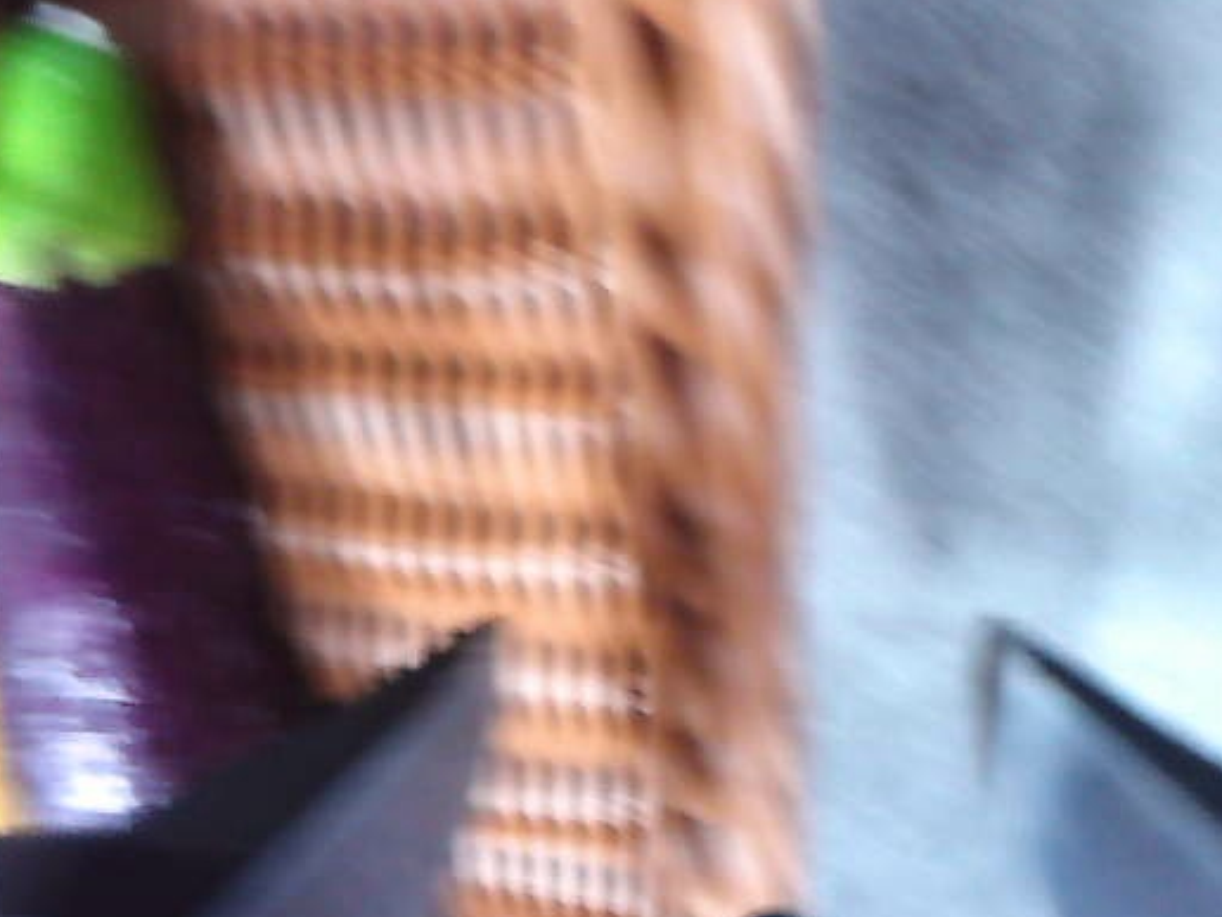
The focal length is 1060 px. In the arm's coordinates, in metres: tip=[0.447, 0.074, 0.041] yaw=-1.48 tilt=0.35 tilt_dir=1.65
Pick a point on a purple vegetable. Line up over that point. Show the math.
Purple vegetable: at (105, 489)
Where the gripper would land: (823, 548)
Error right in the image ≈ -0.083 m
Error up in the image ≈ 0.015 m
Image right, in the arm's axes = (cos(yaw), sin(yaw)) = (cos(-1.48), sin(-1.48)) = (0.091, -0.996)
Image up, in the arm's axes = (-sin(yaw), cos(yaw)) = (0.996, 0.091)
Move = error right * image right + error up * image up = -0.083 * (0.091, -0.996) + 0.015 * (0.996, 0.091) = (0.007, 0.084) m
Target = tip + move = (0.447, 0.074) + (0.007, 0.084) = (0.454, 0.158) m
Length of the move = sqrt(0.007^2 + 0.084^2) = 0.084 m
Lined up already (within 0.02 m)? 0.084 >= 0.02, so no
